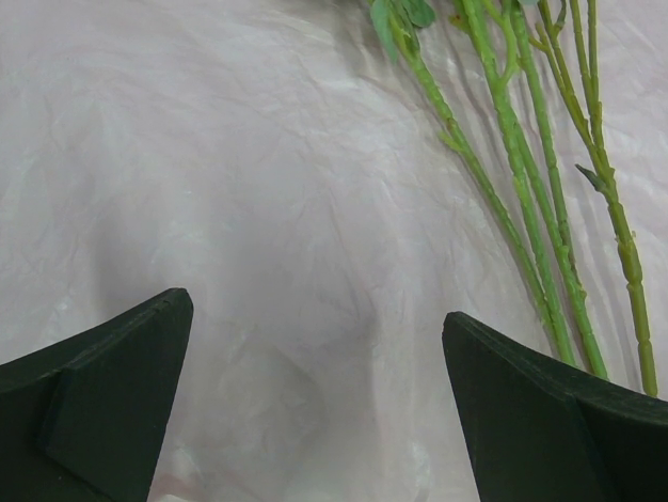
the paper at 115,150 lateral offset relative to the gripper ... Left by 8.0 cm
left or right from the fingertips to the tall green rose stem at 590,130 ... Right
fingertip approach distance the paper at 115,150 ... 7.1 cm
